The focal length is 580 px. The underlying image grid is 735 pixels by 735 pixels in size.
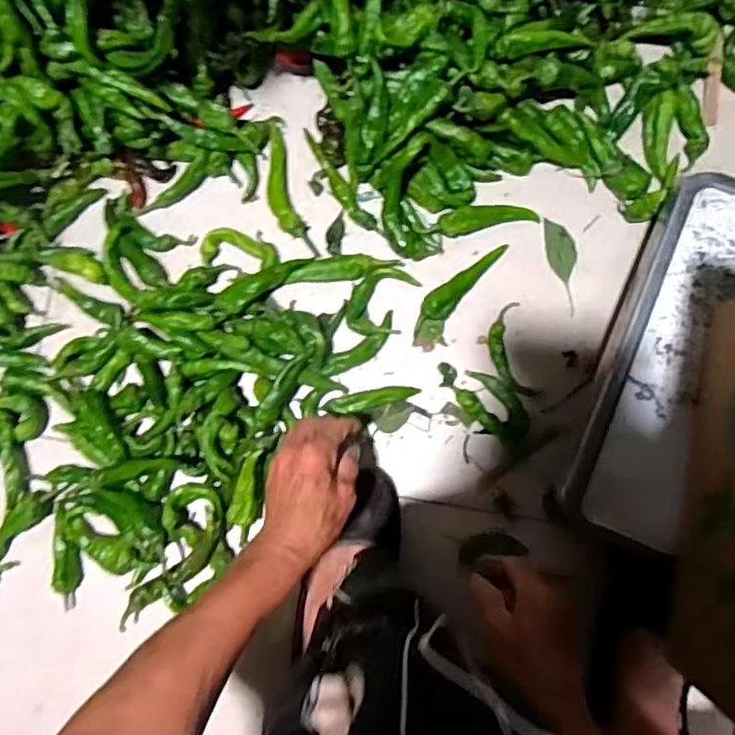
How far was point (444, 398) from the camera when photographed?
603mm

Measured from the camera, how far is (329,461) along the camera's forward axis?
1.554ft

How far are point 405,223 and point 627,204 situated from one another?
22.2cm

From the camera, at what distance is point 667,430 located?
1.642 feet

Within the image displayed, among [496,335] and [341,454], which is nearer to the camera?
[341,454]

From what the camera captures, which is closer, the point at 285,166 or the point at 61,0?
the point at 61,0

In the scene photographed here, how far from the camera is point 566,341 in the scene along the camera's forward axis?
606 mm

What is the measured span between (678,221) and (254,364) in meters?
0.409

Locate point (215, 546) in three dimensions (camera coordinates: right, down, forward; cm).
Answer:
(-15.3, 17.9, 57.9)

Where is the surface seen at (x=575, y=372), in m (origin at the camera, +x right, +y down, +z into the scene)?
(0.213, 0.004, 0.607)

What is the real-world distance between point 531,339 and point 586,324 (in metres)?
0.057

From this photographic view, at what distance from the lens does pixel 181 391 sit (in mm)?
570

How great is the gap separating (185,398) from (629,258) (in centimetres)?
47.3

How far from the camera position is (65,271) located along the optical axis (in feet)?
1.994

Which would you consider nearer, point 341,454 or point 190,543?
point 341,454

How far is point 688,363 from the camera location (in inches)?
19.72

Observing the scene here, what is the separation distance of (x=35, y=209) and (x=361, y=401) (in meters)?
0.412

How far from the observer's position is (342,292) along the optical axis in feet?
2.008

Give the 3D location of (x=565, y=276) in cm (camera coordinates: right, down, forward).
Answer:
(20.4, -9.5, 60.8)

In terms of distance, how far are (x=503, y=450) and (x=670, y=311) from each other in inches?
7.92

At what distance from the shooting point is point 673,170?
1.927 ft
